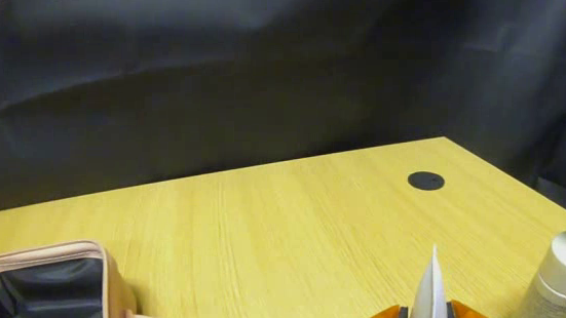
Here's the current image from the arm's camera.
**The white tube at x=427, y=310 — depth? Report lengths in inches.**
about 4.2 inches

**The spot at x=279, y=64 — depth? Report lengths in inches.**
about 17.2 inches

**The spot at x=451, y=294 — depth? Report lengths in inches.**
about 9.3 inches

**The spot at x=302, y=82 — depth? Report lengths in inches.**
about 17.9 inches

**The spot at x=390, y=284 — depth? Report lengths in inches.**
about 10.3 inches

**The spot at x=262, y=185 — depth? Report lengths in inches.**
about 17.6 inches

